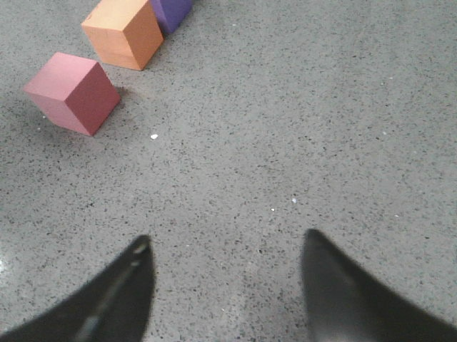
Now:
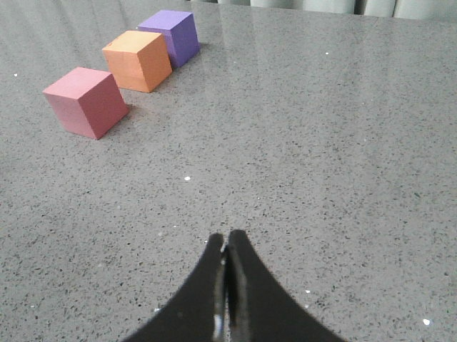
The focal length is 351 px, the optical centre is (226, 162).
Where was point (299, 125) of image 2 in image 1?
[312, 114]
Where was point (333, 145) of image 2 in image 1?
[350, 141]
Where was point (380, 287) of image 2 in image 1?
hidden
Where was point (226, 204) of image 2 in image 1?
[239, 217]
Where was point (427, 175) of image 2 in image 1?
[451, 179]
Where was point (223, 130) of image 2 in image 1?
[229, 122]
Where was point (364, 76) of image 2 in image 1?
[383, 44]
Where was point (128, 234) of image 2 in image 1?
hidden
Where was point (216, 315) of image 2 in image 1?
on the gripper
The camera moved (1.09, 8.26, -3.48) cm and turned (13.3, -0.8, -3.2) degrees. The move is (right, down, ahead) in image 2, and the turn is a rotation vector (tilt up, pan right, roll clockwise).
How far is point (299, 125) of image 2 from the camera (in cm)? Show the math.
Same point in image 1: (312, 114)
Lens distortion: small
Without the rotation = (312, 114) rotated by (-13.3, 0.8, 3.2) degrees = (317, 201)
Parallax in y = 201 - 125 = 76 px
Pixels from centre = 201 - 162 = 39 px
Depth = (focal length * move down - pixels from centre * move ahead) / parallax = (351 * 8.26 - 39 * (-3.48)) / 76 = (2899.26 - (-135.72)) / 76 = 3034.98 / 76 = 39.9 cm
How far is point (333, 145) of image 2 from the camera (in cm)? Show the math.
Same point in image 1: (350, 141)
Lens distortion: small
Without the rotation = (350, 141) rotated by (-13.3, 0.8, 3.2) degrees = (356, 230)
Parallax in y = 230 - 145 = 85 px
Pixels from centre = 230 - 162 = 68 px
Depth = (focal length * move down - pixels from centre * move ahead) / parallax = (351 * 8.26 - 68 * (-3.48)) / 85 = (2899.26 - (-236.64)) / 85 = 3135.9 / 85 = 36.9 cm
